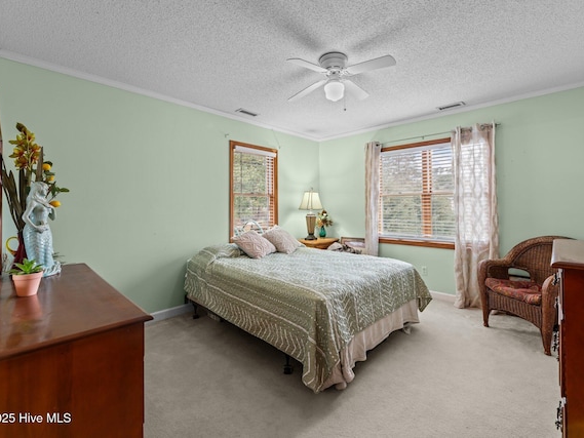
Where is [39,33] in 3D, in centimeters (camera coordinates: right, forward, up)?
(-192, 229, 142)

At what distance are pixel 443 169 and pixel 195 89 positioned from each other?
338cm

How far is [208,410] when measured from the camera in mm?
1907

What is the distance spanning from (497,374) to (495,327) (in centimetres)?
101

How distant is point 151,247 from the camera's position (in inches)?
134

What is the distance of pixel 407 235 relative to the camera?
435cm

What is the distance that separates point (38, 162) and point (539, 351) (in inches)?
159

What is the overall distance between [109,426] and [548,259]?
12.9 ft

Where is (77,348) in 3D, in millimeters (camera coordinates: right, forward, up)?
(-644, 899, -390)

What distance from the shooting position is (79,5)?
1979mm

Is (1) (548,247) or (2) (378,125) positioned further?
(2) (378,125)

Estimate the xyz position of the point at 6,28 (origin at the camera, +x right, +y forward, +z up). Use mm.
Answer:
(-2103, 2232, 1412)

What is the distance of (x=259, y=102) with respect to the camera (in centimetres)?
362

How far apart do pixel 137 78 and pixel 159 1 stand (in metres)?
1.33

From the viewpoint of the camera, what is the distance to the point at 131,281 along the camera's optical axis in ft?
10.7

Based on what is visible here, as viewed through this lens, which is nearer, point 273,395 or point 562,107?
point 273,395

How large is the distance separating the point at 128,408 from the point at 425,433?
160 centimetres

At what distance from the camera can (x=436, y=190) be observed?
4.02 metres

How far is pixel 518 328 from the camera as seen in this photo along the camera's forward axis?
2.93 m

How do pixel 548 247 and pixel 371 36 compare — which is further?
pixel 548 247

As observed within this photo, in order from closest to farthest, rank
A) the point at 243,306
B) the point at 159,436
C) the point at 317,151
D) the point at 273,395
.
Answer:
the point at 159,436 → the point at 273,395 → the point at 243,306 → the point at 317,151

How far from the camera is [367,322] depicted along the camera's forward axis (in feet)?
7.67

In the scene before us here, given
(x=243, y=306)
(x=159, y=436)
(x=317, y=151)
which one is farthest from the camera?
(x=317, y=151)
